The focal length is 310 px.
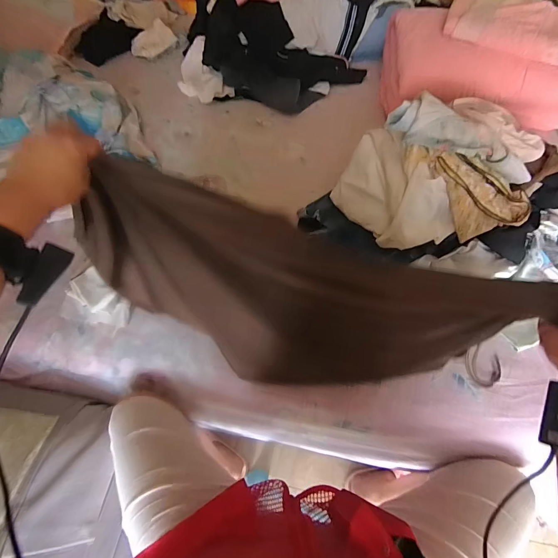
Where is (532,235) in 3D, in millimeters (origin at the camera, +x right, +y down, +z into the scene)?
(580, -100, 704)

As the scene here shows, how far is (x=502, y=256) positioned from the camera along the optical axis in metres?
0.714

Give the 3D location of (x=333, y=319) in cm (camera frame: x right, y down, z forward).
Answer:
(12.5, 9.3, 69.9)

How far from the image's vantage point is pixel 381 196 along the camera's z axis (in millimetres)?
679

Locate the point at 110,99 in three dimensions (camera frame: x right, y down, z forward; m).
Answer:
(-0.562, -0.599, 1.026)

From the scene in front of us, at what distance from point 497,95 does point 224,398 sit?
1.113 meters

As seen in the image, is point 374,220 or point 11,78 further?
point 11,78

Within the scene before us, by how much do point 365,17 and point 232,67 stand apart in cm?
52.2

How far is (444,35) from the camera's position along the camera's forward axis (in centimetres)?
86.2

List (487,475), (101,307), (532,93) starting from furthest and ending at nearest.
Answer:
(532,93), (101,307), (487,475)

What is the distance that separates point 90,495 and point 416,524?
0.644 m

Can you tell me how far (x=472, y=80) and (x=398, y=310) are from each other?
2.267 ft

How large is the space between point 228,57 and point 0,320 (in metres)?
1.101

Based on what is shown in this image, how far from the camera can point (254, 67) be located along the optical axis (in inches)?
43.82

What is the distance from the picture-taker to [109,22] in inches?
51.45

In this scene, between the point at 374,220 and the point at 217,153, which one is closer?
the point at 374,220

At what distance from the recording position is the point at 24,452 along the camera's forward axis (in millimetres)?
678

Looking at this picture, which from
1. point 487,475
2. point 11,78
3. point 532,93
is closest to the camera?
point 487,475

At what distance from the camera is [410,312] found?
638 millimetres

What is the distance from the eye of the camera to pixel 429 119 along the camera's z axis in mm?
577

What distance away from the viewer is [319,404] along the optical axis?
0.662 meters

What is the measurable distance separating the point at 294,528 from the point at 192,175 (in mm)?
891

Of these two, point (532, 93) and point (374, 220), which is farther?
point (532, 93)
